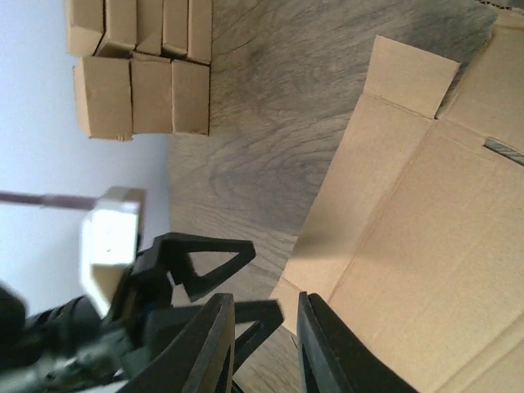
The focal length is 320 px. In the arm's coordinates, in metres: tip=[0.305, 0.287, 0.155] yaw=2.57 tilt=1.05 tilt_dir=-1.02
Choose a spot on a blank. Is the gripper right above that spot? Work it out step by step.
Blank: at (426, 213)
Spot straight below the gripper: (488, 252)
Offset right in the image: about -0.035 m
Offset up in the image: about 0.018 m
Image right, in the arm's axes = (cos(yaw), sin(yaw)) = (cos(2.57), sin(2.57)) = (-0.841, 0.541)
Image up, in the arm's axes = (-sin(yaw), cos(yaw)) = (-0.541, -0.841)
Move = offset right * image right + offset up * image up = -0.035 * (-0.841, 0.541) + 0.018 * (-0.541, -0.841) = (0.020, -0.034) m
Target = tip + move = (0.305, 0.287) + (0.020, -0.034) = (0.325, 0.253) m
Length of the move = sqrt(0.020^2 + (-0.034)^2) = 0.039 m
Lined up (within 0.02 m)? 0.039 >= 0.02, so no
